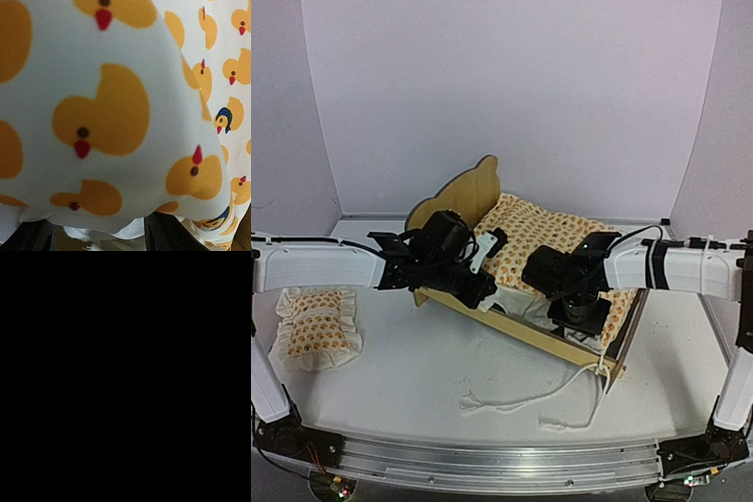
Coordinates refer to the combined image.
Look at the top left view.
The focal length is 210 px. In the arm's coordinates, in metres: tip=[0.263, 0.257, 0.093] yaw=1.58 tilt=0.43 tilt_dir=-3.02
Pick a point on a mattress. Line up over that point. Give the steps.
Mattress: pixel (92, 78)
Where the gripper would land: (100, 209)
Gap right in the picture ≈ 0.001 m
Gap up in the picture ≈ 0.059 m
Picture right, in the arm's axes = (cos(yaw), sin(yaw)) = (cos(1.58), sin(1.58)) = (-0.009, 1.000)
Picture up, in the arm's axes = (-sin(yaw), cos(yaw)) = (-1.000, -0.009)
Move = gap right × picture right + gap up × picture up = 0.001 × (-0.009, 1.000) + 0.059 × (-1.000, -0.009) = (-0.059, 0.000) m
Goal = tip + move = (0.263, 0.257) + (-0.059, 0.000) = (0.204, 0.257) m
Length of the move = √((-0.059)² + 0.000²) = 0.059 m
Already lined up (within 0.02 m)? 0.059 ≥ 0.02, so no
